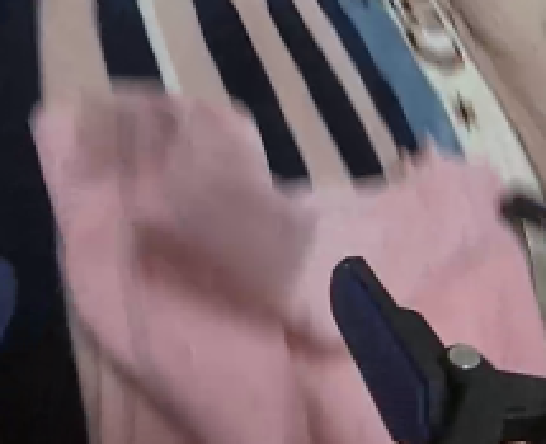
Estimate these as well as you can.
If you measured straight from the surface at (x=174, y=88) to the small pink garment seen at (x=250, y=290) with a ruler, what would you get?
Estimated: 12.3 cm.

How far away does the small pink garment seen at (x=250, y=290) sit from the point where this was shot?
About 18.8 cm.

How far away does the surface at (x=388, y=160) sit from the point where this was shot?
Looks like 31.2 cm.

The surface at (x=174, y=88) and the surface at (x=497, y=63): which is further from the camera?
The surface at (x=497, y=63) is the farther one.

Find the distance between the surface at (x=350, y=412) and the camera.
It's roughly 18.7 cm from the lens.

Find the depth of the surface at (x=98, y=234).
The depth is 17.7 cm.

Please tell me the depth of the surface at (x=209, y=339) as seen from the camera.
Depth: 17.6 cm.

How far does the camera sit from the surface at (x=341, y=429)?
It's roughly 18.2 cm from the lens.

